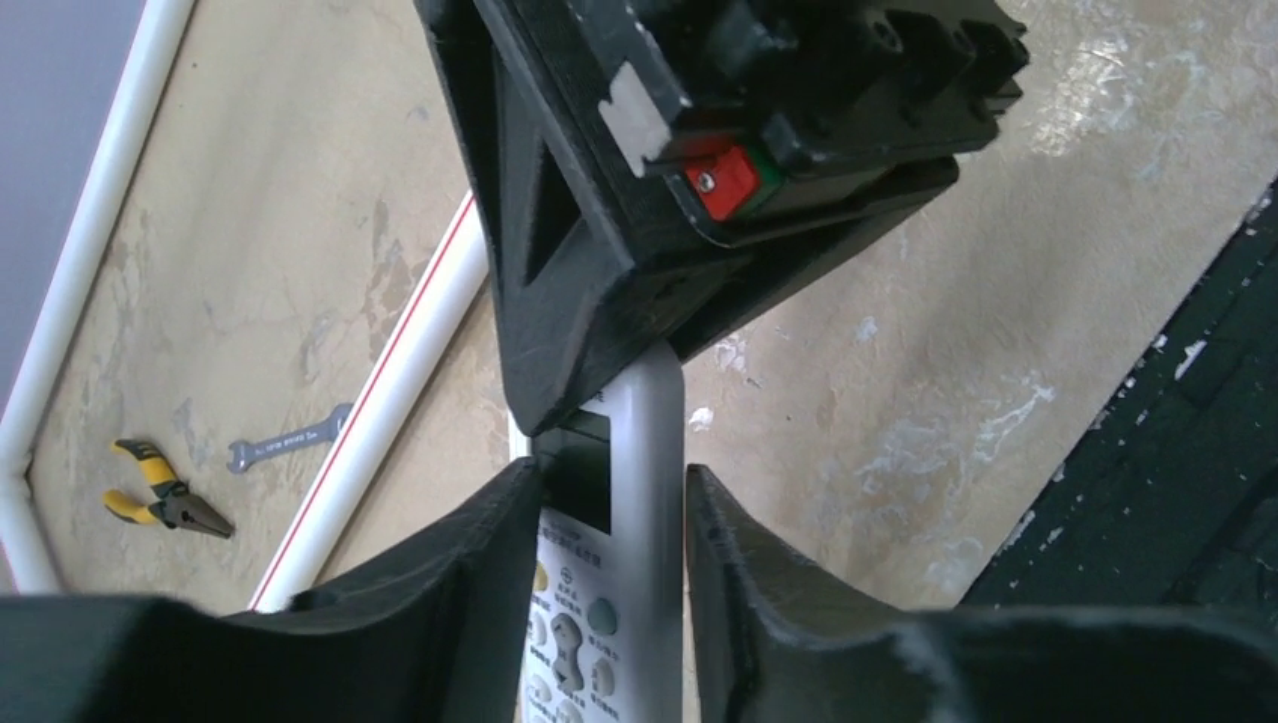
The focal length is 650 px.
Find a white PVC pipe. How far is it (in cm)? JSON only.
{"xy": [454, 274], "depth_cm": 29.1}
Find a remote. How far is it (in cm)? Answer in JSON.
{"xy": [605, 610], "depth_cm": 13.1}
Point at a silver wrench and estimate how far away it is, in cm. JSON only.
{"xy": [250, 452], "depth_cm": 40.8}
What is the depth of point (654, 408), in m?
0.12
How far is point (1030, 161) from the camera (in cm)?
20.0
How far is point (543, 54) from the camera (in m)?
0.07
